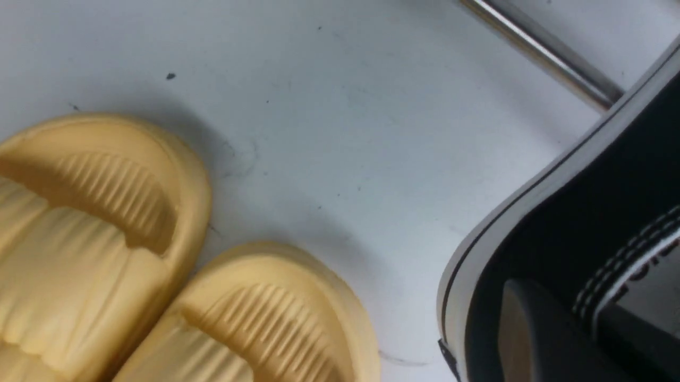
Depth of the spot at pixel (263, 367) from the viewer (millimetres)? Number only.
189
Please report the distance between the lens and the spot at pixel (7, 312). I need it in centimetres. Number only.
16.8
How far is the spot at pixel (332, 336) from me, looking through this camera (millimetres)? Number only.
197
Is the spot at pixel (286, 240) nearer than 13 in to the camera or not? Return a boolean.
true
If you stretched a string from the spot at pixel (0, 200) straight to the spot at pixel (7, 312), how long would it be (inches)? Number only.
1.7
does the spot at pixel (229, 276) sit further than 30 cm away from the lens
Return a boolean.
false
